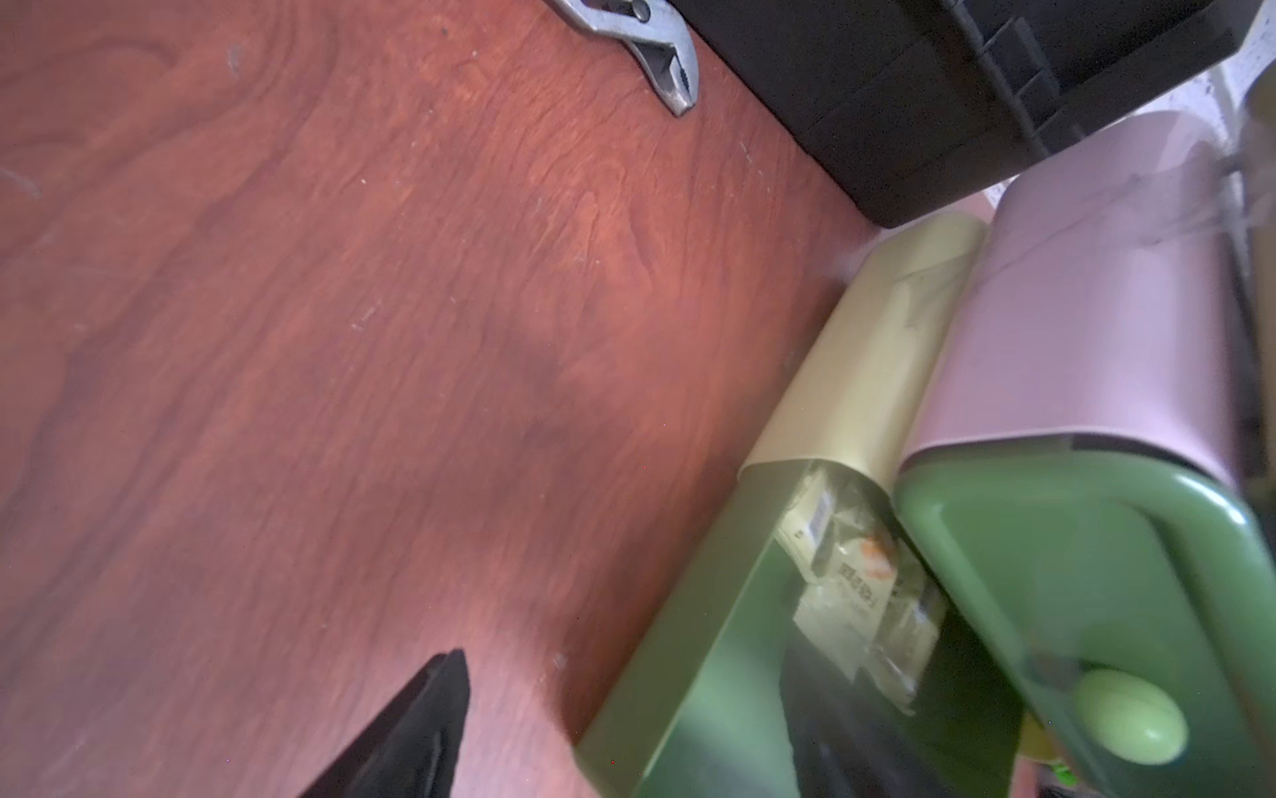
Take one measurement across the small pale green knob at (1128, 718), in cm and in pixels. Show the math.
Actual size: about 2.4 cm
Edge pixels: (1112, 752), (1147, 682)
Size in pixels = sqrt((1147 - 1112)^2 + (752 - 682)^2) = 78 px
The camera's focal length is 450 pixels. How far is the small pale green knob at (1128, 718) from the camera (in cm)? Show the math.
Distance from the camera = focal length * actual size / size in pixels = 450 * 2.4 / 78 = 13.8 cm
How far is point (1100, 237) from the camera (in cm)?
15.6
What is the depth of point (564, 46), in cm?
21.1
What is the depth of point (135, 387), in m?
0.117
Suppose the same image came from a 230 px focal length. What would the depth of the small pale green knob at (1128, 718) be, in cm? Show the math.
Distance from the camera = focal length * actual size / size in pixels = 230 * 2.4 / 78 = 7.1 cm
